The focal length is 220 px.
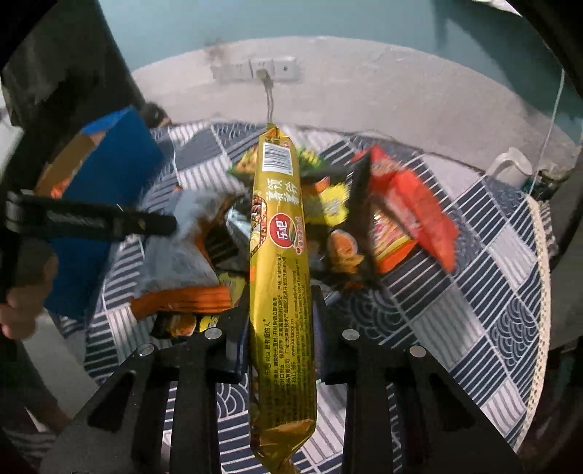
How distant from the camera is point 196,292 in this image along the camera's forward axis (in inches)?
6.50

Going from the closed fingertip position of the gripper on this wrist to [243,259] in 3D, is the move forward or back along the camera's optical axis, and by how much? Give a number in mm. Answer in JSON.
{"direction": "forward", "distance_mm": 88}

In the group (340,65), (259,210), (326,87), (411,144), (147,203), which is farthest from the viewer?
(411,144)

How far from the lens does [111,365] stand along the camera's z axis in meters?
0.171

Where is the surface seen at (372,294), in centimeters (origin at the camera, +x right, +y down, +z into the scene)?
(8.9, 5.7, 20.4)

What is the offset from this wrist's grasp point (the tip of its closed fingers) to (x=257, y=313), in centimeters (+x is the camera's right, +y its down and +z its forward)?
(-1.2, -0.3, -3.7)

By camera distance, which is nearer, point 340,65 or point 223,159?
point 223,159

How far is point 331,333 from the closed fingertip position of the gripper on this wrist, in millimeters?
52

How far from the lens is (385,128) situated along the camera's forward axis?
700 millimetres

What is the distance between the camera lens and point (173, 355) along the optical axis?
0.068 meters

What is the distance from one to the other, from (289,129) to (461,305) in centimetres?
31.3

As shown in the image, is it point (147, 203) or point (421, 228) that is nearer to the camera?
point (421, 228)

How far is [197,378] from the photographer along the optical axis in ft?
0.179

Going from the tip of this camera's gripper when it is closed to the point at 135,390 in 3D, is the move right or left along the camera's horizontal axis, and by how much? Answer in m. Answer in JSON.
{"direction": "left", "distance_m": 0.044}

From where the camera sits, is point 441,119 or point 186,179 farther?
point 441,119

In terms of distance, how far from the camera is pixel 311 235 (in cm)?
18.9

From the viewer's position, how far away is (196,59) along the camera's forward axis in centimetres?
64.4

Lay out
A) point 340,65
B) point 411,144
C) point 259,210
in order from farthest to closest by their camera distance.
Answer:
point 411,144 > point 340,65 > point 259,210

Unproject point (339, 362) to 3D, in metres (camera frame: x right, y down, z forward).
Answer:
(0.019, 0.043, 0.066)

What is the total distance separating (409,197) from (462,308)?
0.453 feet

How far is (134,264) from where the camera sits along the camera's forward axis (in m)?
0.232

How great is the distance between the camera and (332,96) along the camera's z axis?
668 mm

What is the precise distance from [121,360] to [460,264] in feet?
1.310

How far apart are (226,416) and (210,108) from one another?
3.550 feet

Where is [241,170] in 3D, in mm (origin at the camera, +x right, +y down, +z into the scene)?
(-45, -72, 234)

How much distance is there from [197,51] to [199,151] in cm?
69.8

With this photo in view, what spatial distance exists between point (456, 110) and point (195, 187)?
0.811 m
